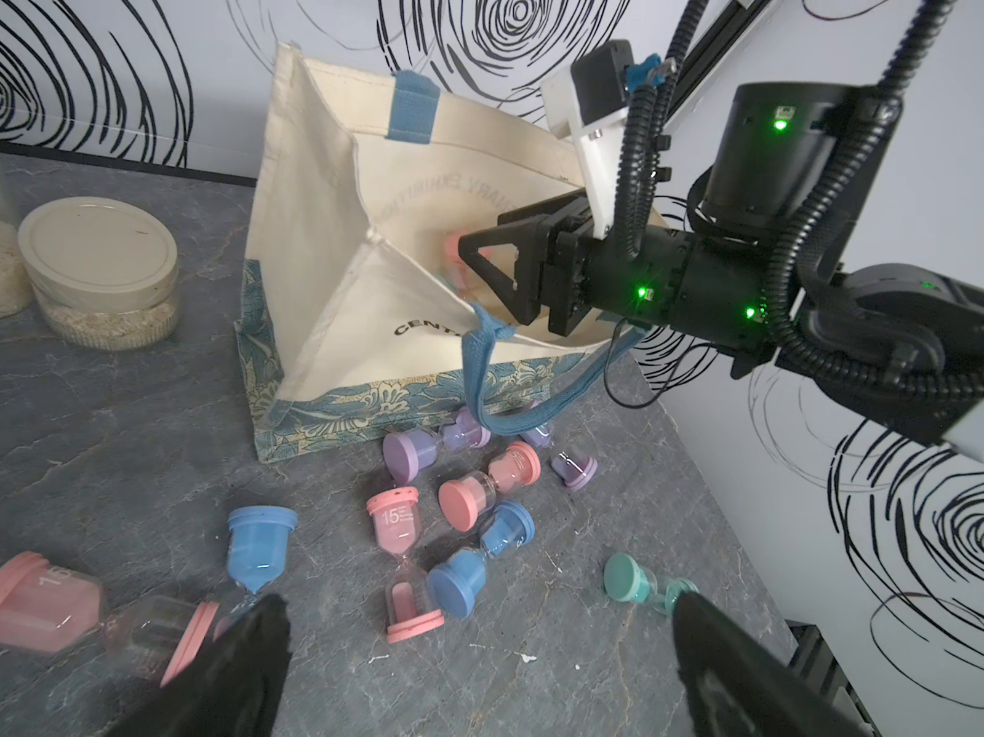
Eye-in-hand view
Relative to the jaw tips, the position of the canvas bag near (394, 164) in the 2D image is higher.
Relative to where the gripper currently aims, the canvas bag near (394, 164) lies 0.061 m to the left and 0.079 m up.
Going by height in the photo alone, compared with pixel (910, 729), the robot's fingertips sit higher.
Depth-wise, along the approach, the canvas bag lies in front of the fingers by 0.267 m.
